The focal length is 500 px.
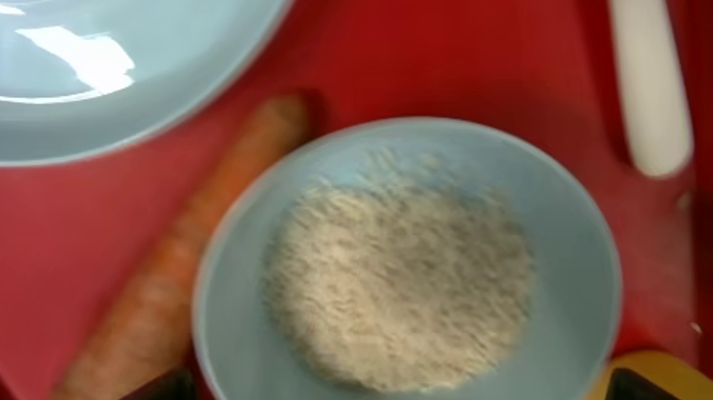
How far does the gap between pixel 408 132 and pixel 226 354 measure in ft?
0.27

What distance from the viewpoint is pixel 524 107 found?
16.2 centimetres

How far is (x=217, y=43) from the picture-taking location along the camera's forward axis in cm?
14.3

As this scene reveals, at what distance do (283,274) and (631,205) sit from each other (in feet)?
0.42

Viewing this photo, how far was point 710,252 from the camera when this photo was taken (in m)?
0.18

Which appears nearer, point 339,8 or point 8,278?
point 339,8

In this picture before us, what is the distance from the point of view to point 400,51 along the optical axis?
15.6cm

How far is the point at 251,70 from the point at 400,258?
0.07 metres

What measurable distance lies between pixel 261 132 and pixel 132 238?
64 millimetres

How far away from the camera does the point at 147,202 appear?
17.1 centimetres

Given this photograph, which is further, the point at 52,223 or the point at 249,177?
the point at 52,223

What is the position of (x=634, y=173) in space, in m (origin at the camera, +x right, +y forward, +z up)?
(0.100, 0.170, 0.010)

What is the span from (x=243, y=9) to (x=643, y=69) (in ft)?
0.40

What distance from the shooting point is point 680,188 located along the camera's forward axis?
0.17 m

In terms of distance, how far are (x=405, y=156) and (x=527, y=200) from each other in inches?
1.64

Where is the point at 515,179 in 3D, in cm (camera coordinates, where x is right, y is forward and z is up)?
(5.0, 15.3, 0.7)

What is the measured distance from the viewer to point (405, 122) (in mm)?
152

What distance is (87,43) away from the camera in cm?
15.2

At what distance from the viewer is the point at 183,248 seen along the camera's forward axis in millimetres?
153

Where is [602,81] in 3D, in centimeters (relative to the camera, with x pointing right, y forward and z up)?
(8.2, 15.9, 4.0)
